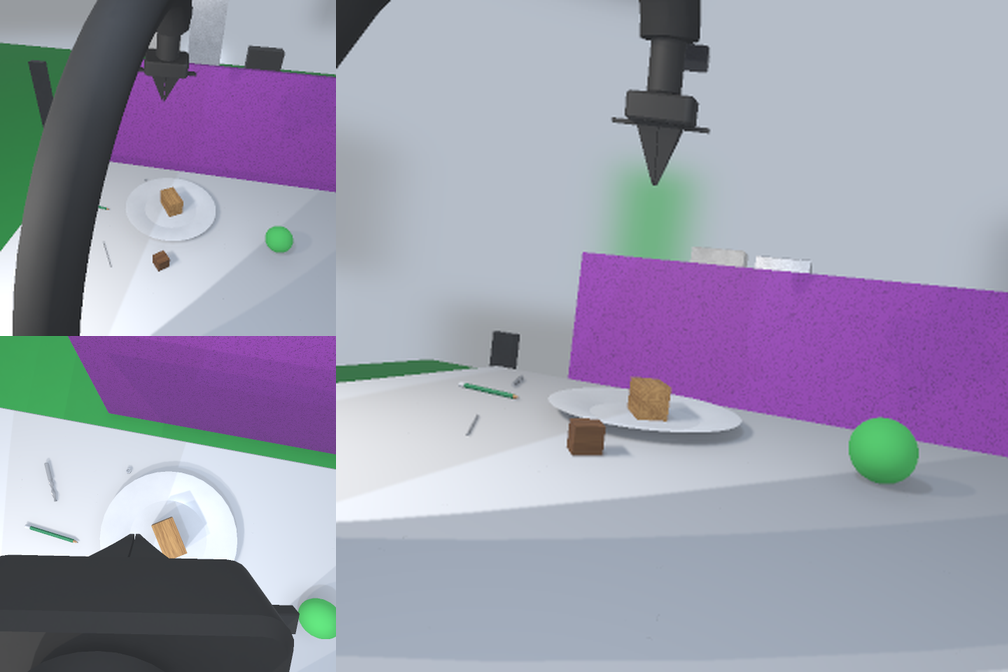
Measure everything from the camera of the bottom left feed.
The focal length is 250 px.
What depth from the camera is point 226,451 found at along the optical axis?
50.2 cm

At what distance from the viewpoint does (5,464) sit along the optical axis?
488mm

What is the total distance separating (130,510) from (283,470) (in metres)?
0.31

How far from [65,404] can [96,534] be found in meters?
1.11

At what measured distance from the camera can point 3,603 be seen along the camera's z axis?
5.8cm

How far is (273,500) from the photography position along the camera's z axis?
0.50 metres

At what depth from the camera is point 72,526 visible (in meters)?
0.49

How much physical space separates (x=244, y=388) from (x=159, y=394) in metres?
0.33

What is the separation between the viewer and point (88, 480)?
1.615ft

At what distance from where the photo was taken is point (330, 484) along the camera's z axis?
507 mm

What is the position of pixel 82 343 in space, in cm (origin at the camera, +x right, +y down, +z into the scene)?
(-26.4, -49.4, 76.0)

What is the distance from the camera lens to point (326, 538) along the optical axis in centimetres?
50.4

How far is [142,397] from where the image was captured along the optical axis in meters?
1.08

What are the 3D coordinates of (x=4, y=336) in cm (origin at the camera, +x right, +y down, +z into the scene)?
(-89.5, -91.4, 132.7)

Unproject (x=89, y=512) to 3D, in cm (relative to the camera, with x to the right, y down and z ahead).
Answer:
(-15.6, 1.7, 49.1)
